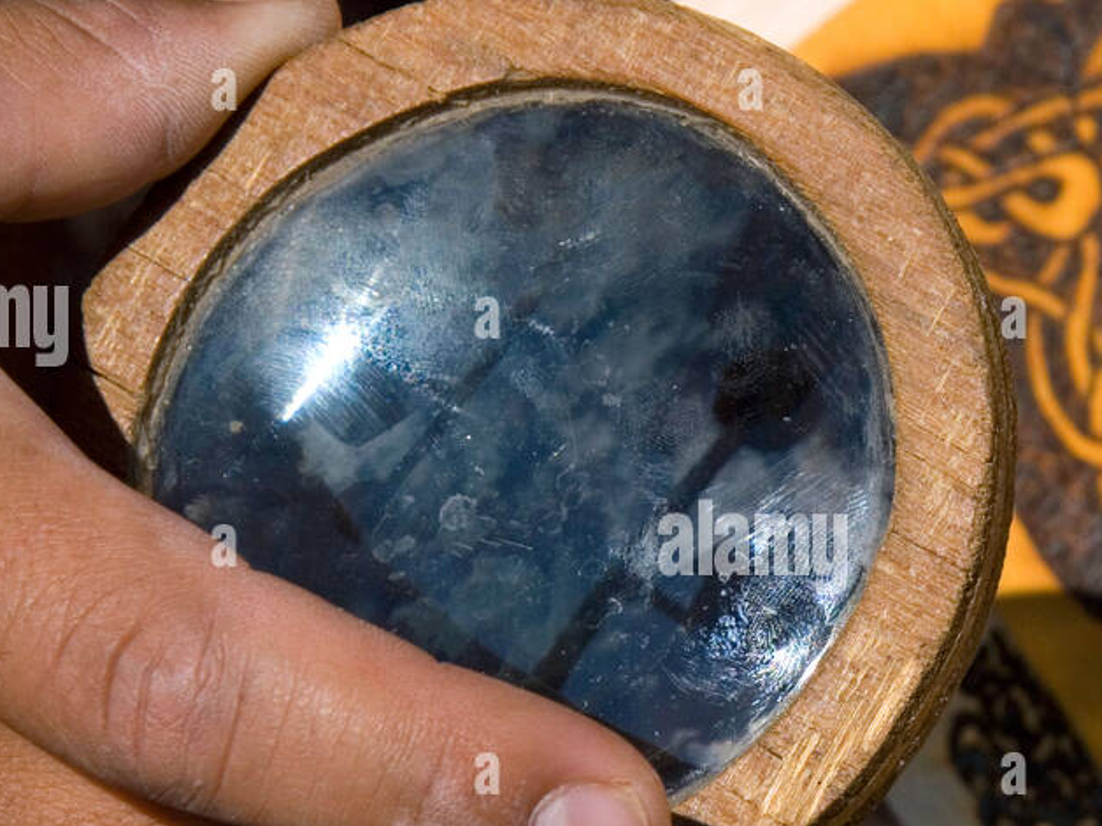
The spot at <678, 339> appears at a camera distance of 28 centimeters.
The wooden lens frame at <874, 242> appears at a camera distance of 28 centimeters.
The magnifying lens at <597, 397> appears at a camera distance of 28 centimeters.
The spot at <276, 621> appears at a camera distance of 27 centimeters.
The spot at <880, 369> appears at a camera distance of 27 centimeters.
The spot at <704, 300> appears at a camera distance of 28 centimeters.
